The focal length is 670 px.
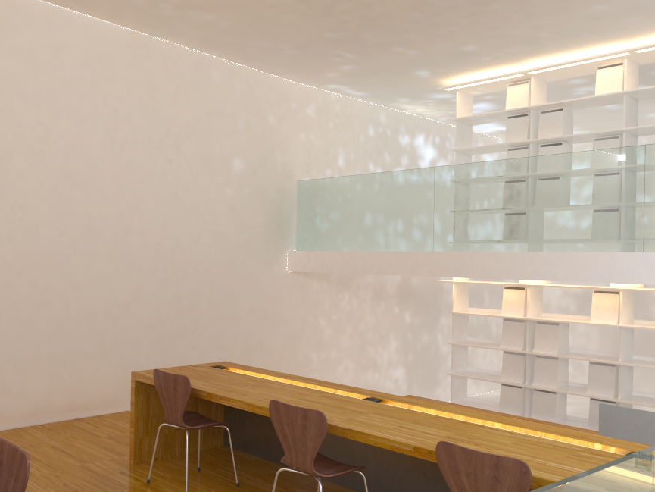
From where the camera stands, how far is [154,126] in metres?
6.12

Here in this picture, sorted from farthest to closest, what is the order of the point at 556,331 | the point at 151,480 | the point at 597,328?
1. the point at 597,328
2. the point at 556,331
3. the point at 151,480

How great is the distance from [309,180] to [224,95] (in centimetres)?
126

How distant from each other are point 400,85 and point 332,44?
1441 millimetres

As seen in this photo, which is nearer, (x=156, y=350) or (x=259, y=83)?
(x=156, y=350)

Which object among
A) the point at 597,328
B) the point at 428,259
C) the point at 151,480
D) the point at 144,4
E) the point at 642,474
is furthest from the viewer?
the point at 597,328

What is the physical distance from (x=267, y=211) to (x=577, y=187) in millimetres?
3192

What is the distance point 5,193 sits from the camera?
205 inches

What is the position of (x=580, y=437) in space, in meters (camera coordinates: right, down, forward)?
(1.11, 0.84, 2.94)

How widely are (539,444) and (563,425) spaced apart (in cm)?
306

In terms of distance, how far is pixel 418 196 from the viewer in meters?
6.19

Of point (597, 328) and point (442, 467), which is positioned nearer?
point (442, 467)

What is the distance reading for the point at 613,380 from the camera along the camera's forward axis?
6033 mm

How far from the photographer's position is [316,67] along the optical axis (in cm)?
684

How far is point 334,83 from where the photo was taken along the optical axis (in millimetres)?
7367

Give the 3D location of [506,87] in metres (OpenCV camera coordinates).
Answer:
(1.89, -1.66, 7.10)

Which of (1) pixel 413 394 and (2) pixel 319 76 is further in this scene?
(1) pixel 413 394

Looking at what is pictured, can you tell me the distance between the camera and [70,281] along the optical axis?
5554 mm

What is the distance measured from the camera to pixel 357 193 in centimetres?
672

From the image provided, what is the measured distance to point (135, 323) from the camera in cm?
598

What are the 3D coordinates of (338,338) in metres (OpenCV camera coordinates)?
(0.12, 1.08, 7.83)

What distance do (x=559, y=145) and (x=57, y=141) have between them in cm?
455

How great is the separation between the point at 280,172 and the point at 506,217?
264cm
